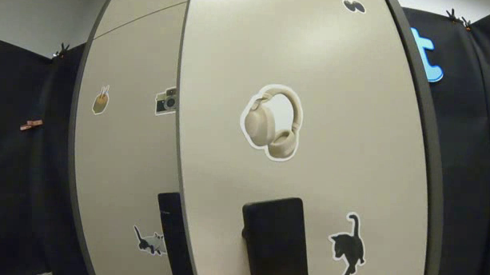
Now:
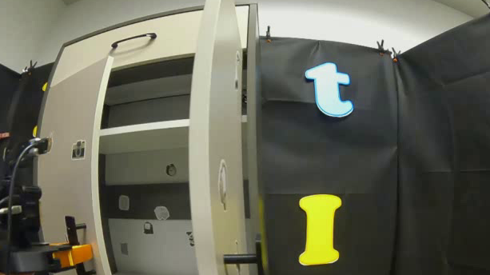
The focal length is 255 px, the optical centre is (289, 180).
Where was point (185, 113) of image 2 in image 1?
hidden
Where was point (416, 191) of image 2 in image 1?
out of view
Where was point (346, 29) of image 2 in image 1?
out of view
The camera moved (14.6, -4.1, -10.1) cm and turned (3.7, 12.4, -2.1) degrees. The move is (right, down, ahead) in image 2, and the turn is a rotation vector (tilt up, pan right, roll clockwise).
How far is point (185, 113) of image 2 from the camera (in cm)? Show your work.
In image 1: hidden, so can't triangulate
Estimated depth ≈ 69.6 cm
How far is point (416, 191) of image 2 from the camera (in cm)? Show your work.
In image 1: out of view, so can't triangulate
Estimated depth ≈ 94.8 cm
